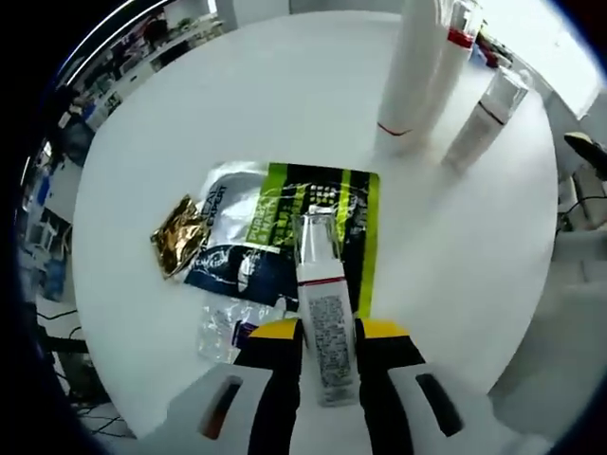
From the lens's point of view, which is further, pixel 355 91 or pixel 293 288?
pixel 355 91

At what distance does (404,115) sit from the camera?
4.83 inches

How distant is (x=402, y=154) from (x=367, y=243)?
100mm

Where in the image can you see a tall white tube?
[413,66]

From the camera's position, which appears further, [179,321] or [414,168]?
[414,168]

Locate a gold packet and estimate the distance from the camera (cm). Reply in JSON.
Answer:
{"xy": [178, 234], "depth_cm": 14.7}

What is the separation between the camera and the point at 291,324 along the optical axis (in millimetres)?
100

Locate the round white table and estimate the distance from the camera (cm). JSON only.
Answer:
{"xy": [237, 95], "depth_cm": 21.6}

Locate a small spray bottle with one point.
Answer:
(486, 118)

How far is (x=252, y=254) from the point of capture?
5.56 inches

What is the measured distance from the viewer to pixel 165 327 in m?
0.12

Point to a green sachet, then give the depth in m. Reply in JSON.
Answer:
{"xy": [371, 227], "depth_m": 0.149}

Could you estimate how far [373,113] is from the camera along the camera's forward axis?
0.637ft

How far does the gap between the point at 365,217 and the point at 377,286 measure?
0.173 ft

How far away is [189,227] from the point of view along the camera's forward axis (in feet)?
0.49

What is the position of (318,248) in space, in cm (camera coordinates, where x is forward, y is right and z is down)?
(11.7, -0.3, 0.9)

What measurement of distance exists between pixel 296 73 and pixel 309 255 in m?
0.28

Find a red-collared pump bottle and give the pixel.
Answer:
[453,47]

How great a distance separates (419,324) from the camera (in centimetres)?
12.6

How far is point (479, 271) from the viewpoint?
0.446 ft

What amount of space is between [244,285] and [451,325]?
0.16m

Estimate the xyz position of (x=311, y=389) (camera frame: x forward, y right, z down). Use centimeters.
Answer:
(11.2, -0.8, 11.1)

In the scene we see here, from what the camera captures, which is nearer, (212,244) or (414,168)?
(212,244)
